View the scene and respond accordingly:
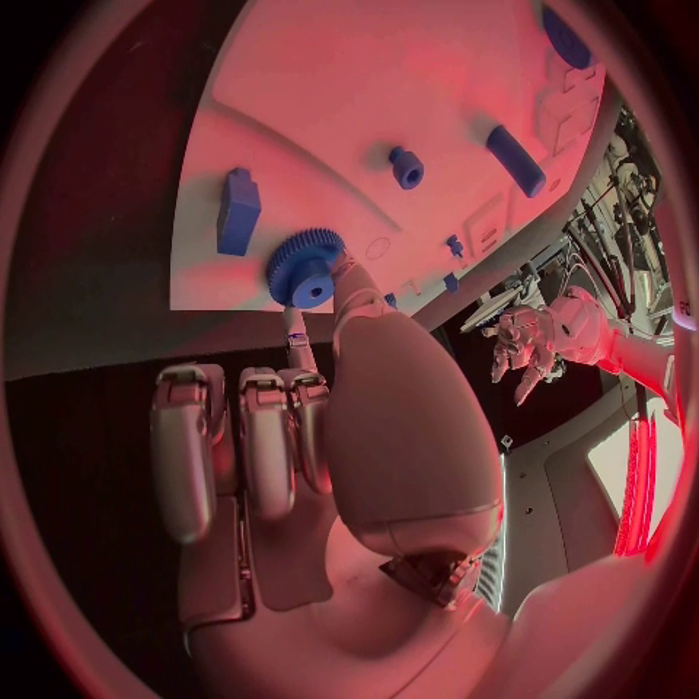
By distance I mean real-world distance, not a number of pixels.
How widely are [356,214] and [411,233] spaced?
6.6 centimetres

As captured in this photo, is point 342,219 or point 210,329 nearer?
point 342,219

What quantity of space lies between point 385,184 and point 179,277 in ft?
0.422

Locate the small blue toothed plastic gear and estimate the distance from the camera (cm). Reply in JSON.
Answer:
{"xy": [303, 268], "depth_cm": 11.7}

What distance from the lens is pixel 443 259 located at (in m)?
0.226

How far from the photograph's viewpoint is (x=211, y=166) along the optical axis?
2.24 inches

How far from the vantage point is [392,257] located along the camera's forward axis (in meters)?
0.178

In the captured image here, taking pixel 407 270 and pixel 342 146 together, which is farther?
pixel 407 270

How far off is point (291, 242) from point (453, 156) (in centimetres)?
10.7

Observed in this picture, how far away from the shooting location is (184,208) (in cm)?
6.3

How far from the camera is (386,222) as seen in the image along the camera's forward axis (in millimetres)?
133

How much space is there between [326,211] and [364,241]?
0.045 metres

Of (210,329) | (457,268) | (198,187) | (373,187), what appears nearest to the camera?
(198,187)

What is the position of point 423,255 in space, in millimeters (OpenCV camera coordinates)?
(87, -82, 197)

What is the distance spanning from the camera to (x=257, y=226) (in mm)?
93

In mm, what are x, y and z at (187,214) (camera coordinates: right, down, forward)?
(-74, -51, 66)

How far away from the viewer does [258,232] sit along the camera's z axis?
9.7 centimetres

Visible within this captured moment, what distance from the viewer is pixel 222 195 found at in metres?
0.071
